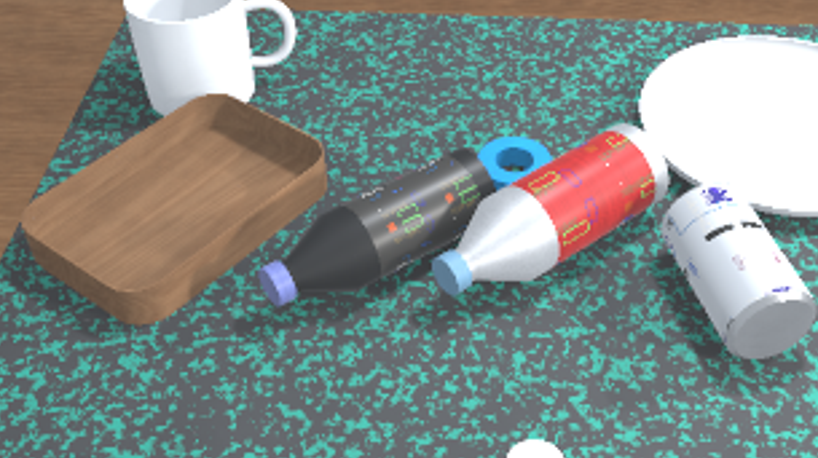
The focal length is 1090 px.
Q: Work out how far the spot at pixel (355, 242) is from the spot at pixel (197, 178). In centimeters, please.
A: Around 20.2 cm
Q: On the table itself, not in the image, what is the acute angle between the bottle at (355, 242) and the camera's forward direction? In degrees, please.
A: Around 56 deg
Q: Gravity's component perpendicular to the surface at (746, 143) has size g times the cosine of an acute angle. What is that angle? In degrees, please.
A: Around 0 deg
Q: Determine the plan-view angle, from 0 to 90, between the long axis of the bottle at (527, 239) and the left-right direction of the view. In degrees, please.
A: Around 38 deg
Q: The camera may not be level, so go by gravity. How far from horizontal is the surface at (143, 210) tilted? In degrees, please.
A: Around 0 deg
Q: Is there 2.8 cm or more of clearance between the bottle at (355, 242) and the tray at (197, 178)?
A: Yes
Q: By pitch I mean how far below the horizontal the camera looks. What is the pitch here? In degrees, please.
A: Around 43 deg
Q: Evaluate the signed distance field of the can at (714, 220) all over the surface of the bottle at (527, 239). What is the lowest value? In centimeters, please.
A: Around 2.3 cm
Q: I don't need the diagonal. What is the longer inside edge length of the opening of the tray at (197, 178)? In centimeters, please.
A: Around 20.8 cm
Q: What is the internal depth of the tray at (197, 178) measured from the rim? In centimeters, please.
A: Around 3.3 cm
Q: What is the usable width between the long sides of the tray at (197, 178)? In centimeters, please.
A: Around 14.0 cm
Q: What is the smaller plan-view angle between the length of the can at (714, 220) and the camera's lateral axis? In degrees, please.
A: Around 77 deg
